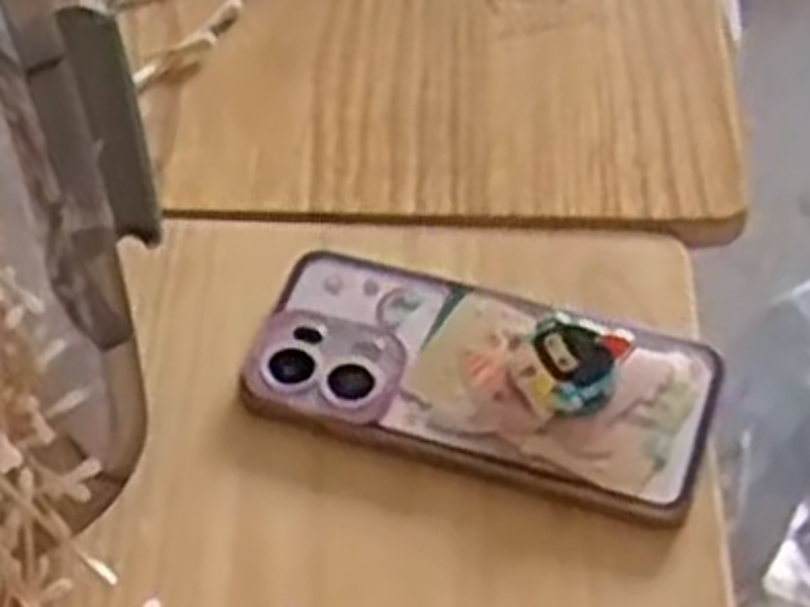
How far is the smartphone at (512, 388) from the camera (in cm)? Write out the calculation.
Edge pixels: (262, 323), (706, 446)
Actual size across the view ~ 16.4 cm
Size in the image = sqrt((706 - 262)**2 + (446 - 323)**2) = 461 px
Focal length ~ 1560 px
Depth = focal length * actual size / size in the image = 1560 * 16.4 / 461 = 55.5 cm
